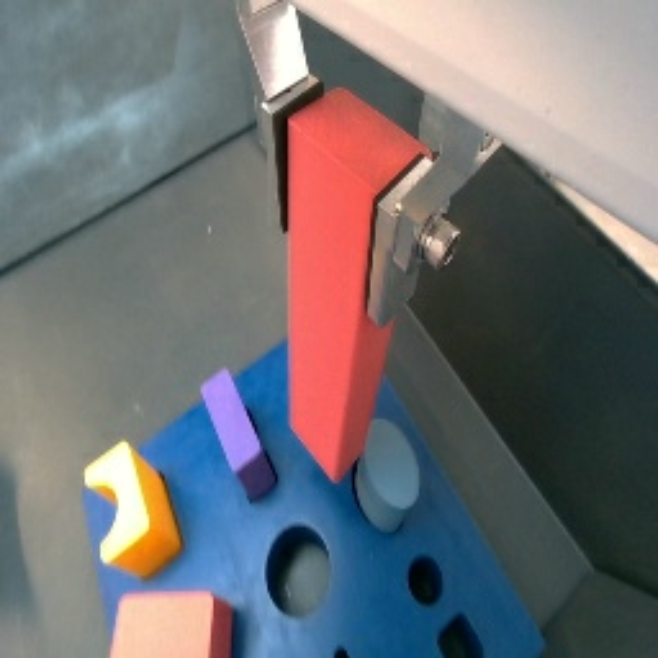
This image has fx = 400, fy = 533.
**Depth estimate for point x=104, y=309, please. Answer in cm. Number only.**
42.9

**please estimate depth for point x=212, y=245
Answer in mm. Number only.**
455

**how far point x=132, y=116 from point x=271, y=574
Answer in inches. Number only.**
17.0

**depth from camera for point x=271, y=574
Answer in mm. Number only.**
286

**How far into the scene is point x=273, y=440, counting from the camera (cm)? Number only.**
30.3

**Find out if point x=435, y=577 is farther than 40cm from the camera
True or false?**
false

